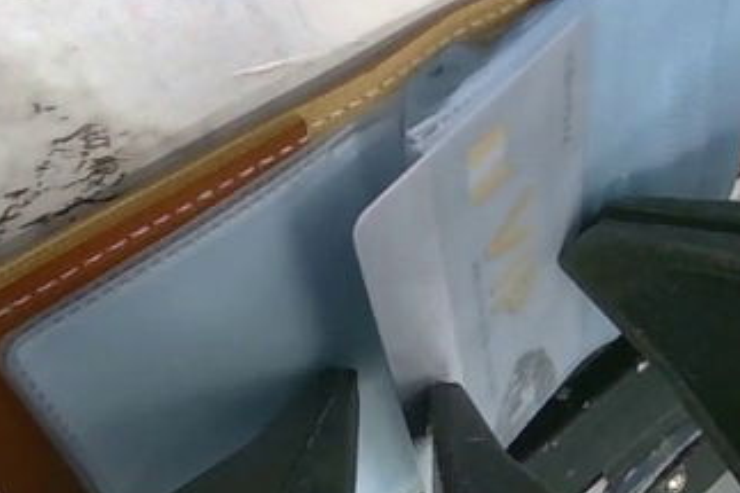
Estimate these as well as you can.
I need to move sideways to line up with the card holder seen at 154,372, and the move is 28 mm to the left.
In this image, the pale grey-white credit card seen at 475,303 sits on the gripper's right.
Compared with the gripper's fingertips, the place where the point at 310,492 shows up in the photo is lower.
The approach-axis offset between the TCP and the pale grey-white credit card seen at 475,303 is 14 mm.
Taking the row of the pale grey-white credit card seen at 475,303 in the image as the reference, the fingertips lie below it.
